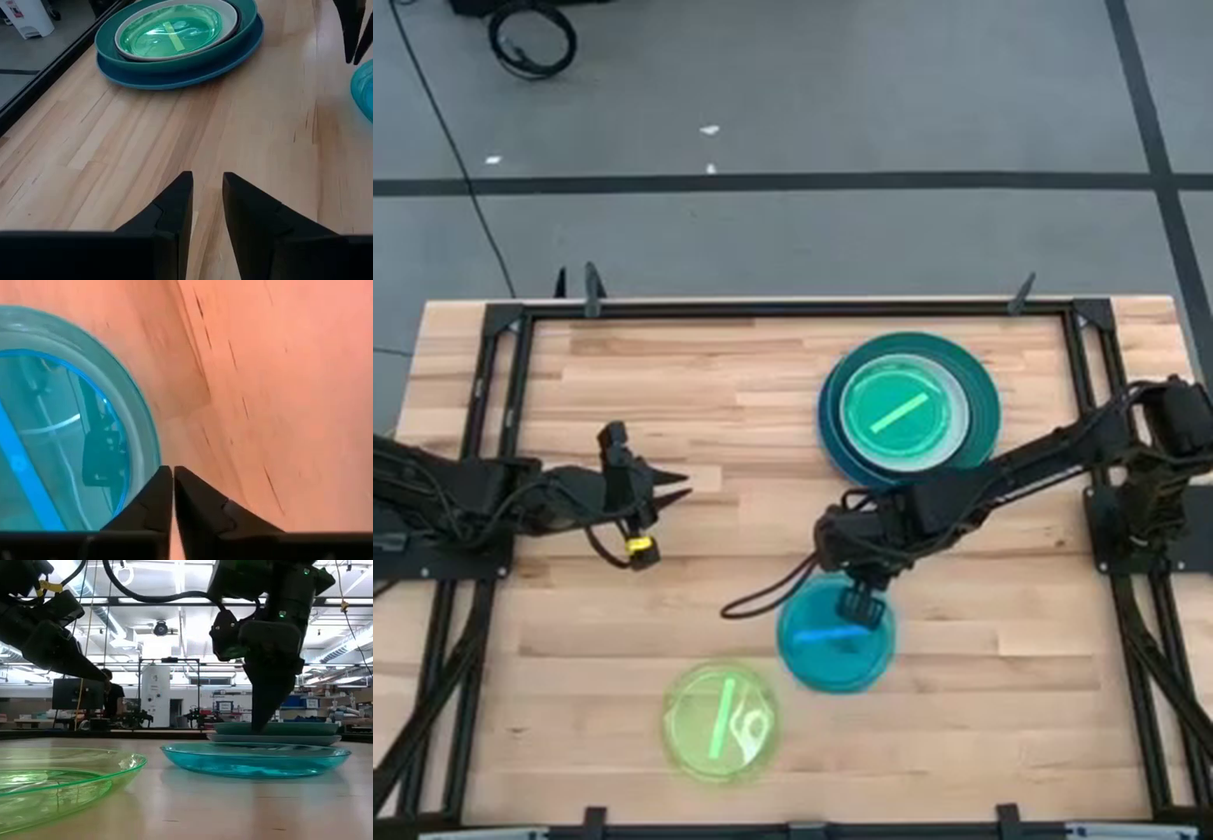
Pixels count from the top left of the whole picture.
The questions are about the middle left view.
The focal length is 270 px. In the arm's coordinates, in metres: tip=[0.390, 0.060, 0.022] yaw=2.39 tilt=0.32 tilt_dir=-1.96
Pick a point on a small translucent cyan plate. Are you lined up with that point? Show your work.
Small translucent cyan plate: at (13, 436)
Where the gripper would land: (177, 461)
Error right in the picture ≈ -0.088 m
Error up in the picture ≈ 0.012 m
Picture right, in the arm's axes = (cos(yaw), sin(yaw)) = (cos(2.39), sin(2.39)) = (-0.731, 0.683)
Picture up, in the arm's axes = (-sin(yaw), cos(yaw)) = (-0.683, -0.731)
Move = error right × picture right + error up × picture up = -0.088 × (-0.731, 0.683) + 0.012 × (-0.683, -0.731) = (0.056, -0.069) m
Target = tip + move = (0.390, 0.060) + (0.056, -0.069) = (0.446, -0.009) m
Length of the move = √(0.056² + (-0.069)²) = 0.089 m
Lined up (within 0.02 m)? 0.089 ≥ 0.02, so no
